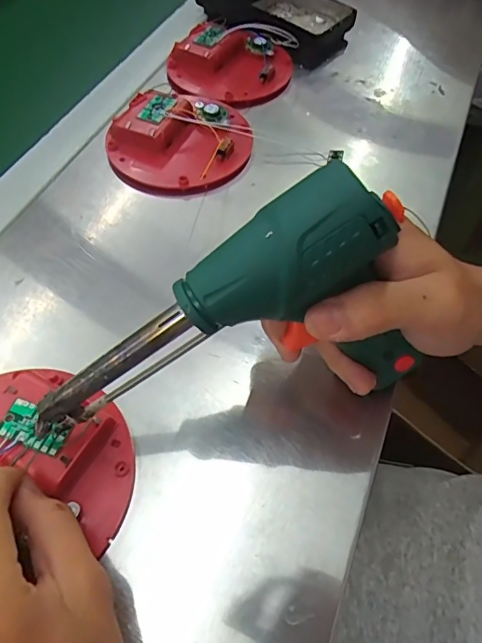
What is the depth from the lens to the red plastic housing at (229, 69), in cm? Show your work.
Opposite edges: (171, 50), (290, 81)
True size parallel to the image plane ≈ 12.0 cm
Size in the image = √((290 − 171)² + (81 − 50)²) = 123 px
Focal length ≈ 470 px
Depth = focal length × true size ÷ size in the image = 470 × 12.0 ÷ 123 = 45.9 cm
